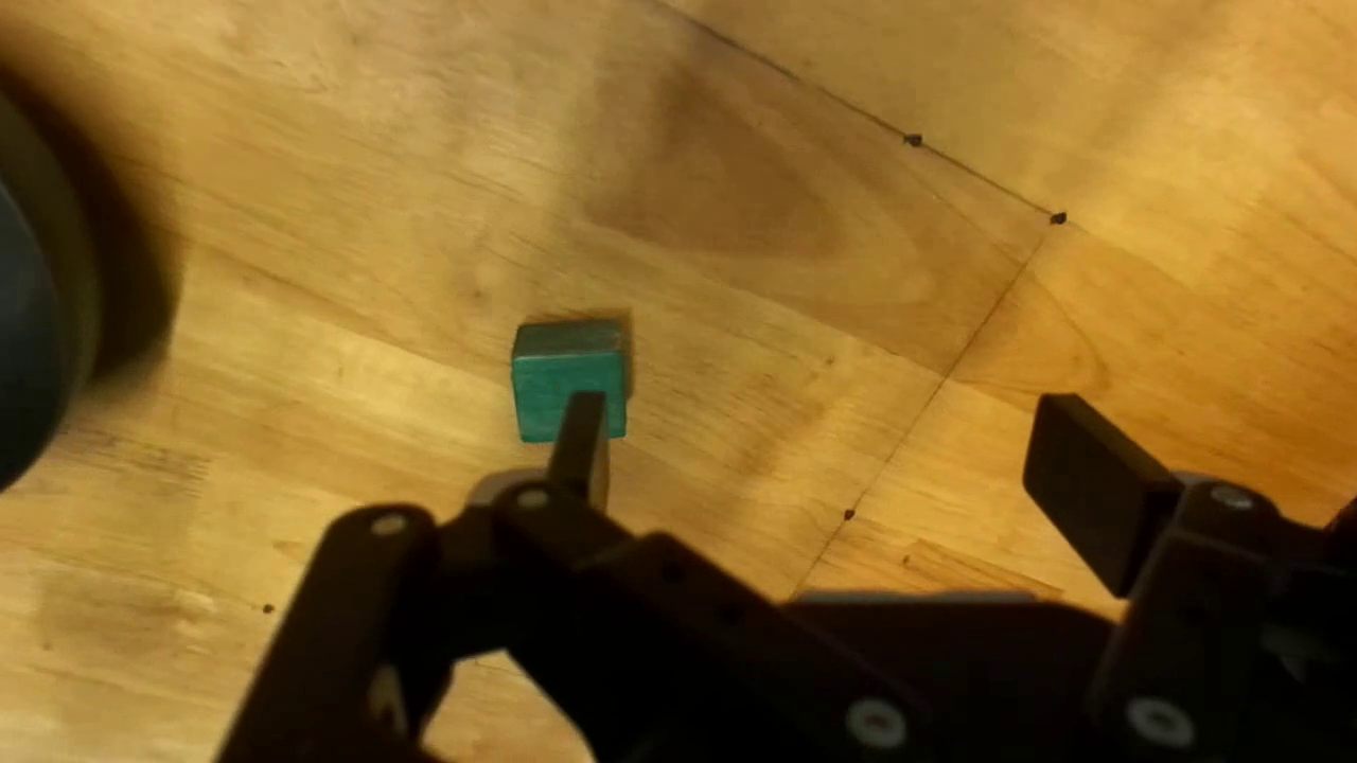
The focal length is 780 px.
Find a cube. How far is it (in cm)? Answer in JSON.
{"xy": [543, 390], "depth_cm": 27.7}
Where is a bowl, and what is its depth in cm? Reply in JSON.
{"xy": [32, 319], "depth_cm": 25.1}
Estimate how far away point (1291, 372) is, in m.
0.324
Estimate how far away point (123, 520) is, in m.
0.317
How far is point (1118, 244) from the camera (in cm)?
29.5
